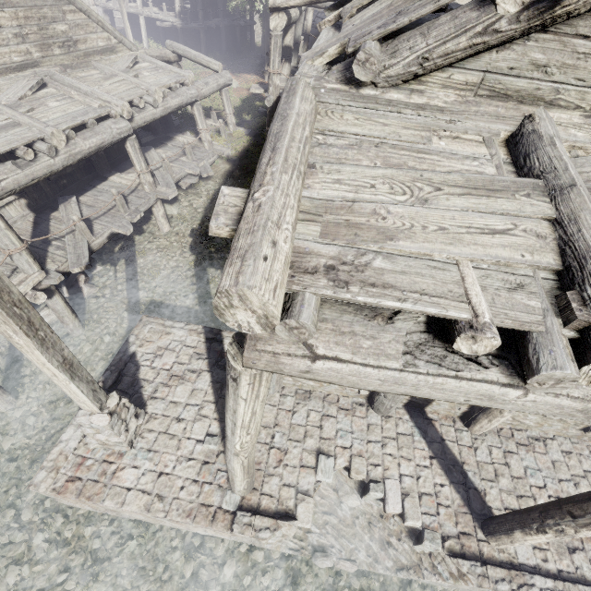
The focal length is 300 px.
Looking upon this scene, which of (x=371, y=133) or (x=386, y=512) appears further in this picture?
(x=386, y=512)

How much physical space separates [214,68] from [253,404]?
15202 mm

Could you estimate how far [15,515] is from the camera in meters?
6.18

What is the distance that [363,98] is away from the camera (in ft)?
9.00

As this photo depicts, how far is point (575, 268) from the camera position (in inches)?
75.1

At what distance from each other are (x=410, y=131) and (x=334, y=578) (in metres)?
7.63

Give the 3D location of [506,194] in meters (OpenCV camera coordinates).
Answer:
(1.60, -0.77, 2.24)

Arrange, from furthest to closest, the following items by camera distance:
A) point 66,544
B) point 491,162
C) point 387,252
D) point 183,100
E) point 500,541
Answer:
point 183,100, point 66,544, point 500,541, point 491,162, point 387,252

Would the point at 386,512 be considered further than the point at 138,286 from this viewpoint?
No

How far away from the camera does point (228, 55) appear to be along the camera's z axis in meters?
27.3

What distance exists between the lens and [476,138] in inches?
110

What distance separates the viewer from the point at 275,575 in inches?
225

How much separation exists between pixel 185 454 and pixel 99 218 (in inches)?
299

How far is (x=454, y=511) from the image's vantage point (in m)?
5.59

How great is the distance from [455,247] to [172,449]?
20.3 ft

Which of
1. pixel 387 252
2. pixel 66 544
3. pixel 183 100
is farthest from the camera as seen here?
pixel 183 100

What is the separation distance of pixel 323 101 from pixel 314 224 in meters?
1.48

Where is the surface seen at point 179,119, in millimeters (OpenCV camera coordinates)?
(-5815, -8827, 14828)

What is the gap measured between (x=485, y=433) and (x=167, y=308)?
931 cm

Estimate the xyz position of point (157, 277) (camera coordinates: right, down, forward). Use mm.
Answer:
(-4814, -628, 10305)

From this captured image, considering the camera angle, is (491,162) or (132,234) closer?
(491,162)

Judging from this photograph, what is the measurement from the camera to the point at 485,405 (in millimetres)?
2049

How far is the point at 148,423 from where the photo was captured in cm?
612
